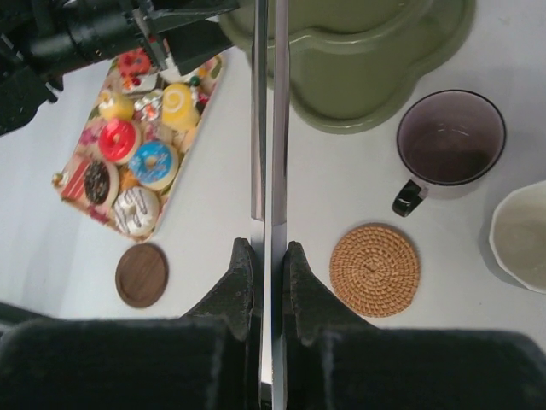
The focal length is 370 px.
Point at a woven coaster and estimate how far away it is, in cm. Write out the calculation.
Position in the image: (374, 260)
Edge pixels: (374, 225), (374, 316)
Size in the image = 316 - 225 = 91 px
True size ≈ 9.9 cm
Distance = focal length × true size / size in the image = 370 × 9.9 / 91 = 40.3 cm
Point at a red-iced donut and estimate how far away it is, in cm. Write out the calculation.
Position in the image: (120, 138)
Edge pixels: (106, 159), (131, 122)
Size in the image = √((131 - 106)² + (159 - 122)²) = 45 px
True size ≈ 6.5 cm
Distance = focal length × true size / size in the image = 370 × 6.5 / 45 = 53.4 cm
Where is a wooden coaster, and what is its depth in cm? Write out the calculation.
Position in the image: (141, 273)
Edge pixels: (141, 244), (141, 307)
Size in the image = 307 - 244 = 63 px
True size ≈ 8.7 cm
Distance = focal length × true size / size in the image = 370 × 8.7 / 63 = 51.1 cm
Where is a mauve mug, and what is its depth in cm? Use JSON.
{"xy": [452, 128], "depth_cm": 39.1}
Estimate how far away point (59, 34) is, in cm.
32.0
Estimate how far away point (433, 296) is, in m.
0.381
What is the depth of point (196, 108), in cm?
50.9
